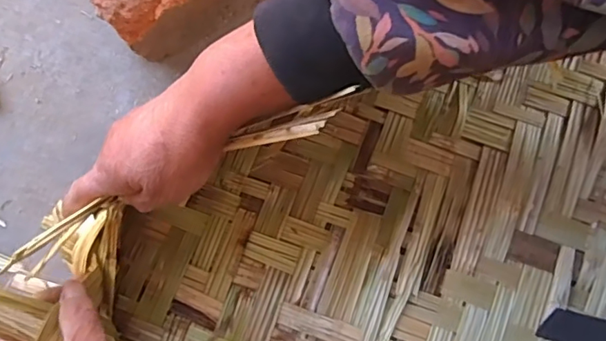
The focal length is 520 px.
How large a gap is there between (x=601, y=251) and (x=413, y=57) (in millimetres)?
335

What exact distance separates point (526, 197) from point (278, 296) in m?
0.239

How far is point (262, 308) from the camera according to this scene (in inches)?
17.76

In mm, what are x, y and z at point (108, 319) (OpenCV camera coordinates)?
(-142, 108, 372)

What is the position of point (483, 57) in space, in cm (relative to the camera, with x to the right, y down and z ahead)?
(8.7, -5.6, 26.0)

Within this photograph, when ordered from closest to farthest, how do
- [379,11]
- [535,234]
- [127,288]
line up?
1. [379,11]
2. [127,288]
3. [535,234]

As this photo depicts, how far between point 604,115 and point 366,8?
365 millimetres

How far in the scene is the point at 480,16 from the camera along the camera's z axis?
256 mm

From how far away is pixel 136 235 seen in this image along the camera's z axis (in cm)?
44.4

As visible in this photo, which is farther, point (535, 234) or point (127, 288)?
point (535, 234)

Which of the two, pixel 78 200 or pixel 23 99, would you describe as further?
pixel 23 99

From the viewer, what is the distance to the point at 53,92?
462 millimetres

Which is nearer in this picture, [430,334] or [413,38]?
[413,38]

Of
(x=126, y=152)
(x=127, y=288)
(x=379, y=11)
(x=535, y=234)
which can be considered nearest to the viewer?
(x=379, y=11)

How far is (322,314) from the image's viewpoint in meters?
0.456

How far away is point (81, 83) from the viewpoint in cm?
46.7

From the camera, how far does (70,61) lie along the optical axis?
0.468m

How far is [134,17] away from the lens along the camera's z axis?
1.260 feet

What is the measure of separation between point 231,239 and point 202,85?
200 millimetres

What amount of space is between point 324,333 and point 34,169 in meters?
0.294

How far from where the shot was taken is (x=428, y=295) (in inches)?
18.40

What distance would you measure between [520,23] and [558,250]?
294 millimetres

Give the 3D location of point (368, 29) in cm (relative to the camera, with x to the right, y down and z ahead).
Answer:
(3.1, -6.7, 24.6)
